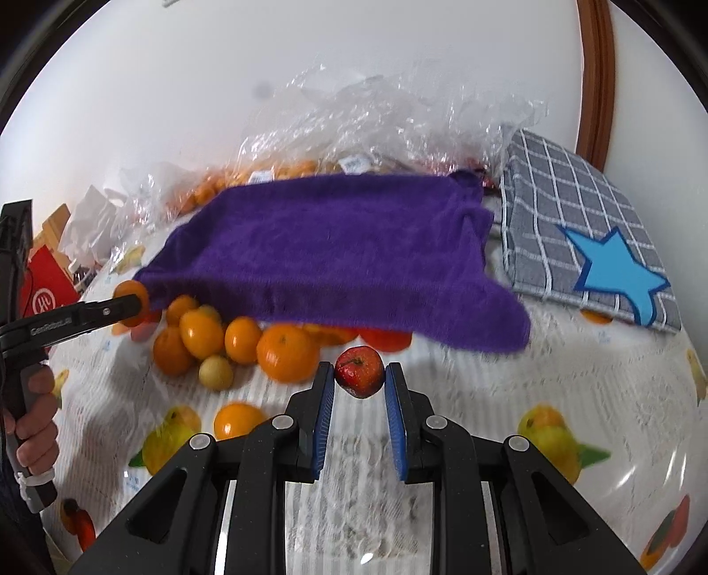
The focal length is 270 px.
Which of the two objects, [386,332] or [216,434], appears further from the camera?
[386,332]

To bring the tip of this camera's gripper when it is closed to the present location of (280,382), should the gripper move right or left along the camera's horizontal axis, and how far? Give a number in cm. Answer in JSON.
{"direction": "left", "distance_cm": 5.0}

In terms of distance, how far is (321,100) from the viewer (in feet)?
1.200

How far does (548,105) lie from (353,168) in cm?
43.6

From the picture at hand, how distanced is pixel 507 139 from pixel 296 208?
0.975 ft

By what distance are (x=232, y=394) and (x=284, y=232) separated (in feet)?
0.643

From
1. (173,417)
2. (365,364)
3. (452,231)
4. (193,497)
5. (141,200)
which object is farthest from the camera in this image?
(141,200)

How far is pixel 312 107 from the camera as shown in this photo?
0.372 metres

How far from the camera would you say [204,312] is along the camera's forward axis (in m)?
0.178

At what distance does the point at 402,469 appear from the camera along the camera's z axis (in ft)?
0.211

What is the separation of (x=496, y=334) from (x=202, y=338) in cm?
20.3

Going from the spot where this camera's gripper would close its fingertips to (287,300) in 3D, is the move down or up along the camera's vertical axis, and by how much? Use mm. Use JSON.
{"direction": "up", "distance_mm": 37}

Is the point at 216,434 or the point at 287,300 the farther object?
the point at 287,300

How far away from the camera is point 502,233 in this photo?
24.5cm

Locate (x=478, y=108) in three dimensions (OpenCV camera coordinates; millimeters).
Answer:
(151, -241, 255)

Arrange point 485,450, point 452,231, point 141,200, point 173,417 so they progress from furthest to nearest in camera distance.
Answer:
point 141,200 → point 452,231 → point 173,417 → point 485,450

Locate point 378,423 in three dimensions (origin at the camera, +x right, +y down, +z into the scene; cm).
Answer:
(1.2, 7.3, 15.0)

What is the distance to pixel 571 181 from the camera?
0.264 metres

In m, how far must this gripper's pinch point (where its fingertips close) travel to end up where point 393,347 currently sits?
0.064

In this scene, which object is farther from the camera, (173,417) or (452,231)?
(452,231)

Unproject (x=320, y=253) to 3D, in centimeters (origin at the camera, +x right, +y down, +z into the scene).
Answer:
(-3.7, -4.6, 26.4)

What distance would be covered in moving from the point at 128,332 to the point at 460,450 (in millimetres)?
315

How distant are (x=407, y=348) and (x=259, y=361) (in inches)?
3.98

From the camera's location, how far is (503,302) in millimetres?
163

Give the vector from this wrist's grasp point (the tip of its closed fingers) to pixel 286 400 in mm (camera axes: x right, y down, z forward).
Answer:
(-48, 29, 37)

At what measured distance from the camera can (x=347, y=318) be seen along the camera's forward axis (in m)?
0.197

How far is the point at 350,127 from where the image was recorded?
0.371 metres
